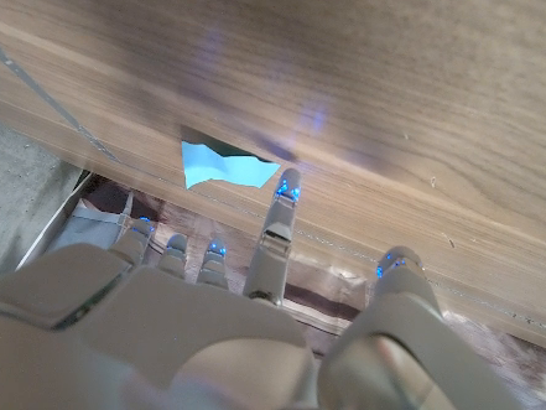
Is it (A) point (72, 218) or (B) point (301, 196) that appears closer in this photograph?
(B) point (301, 196)

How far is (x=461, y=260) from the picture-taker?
284 mm

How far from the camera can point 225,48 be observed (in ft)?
0.375

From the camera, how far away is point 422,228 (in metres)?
0.235

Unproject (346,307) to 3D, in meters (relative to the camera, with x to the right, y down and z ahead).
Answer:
(0.169, 0.226, 0.666)

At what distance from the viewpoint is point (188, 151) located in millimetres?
203

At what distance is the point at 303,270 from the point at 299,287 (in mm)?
43

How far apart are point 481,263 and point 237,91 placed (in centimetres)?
26.4

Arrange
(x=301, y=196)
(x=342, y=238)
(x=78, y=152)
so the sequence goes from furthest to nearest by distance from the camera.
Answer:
(x=78, y=152) > (x=342, y=238) > (x=301, y=196)

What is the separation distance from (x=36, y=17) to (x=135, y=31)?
6.3 cm

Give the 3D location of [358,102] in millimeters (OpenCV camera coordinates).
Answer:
(34, -39, 121)

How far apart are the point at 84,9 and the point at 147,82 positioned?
0.145 feet

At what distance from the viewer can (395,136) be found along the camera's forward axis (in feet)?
0.445

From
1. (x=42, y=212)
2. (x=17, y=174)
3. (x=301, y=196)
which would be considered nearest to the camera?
(x=301, y=196)

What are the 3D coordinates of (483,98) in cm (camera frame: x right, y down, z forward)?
(6.9, -3.2, 10.2)

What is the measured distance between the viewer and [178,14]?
0.344 ft

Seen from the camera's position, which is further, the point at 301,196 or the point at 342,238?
the point at 342,238

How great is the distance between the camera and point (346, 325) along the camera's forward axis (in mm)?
648

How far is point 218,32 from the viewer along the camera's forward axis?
107 mm

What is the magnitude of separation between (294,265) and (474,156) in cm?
55.6

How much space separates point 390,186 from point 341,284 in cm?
54.7

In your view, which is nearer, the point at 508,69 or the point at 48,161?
the point at 508,69

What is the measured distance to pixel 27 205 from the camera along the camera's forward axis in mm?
560
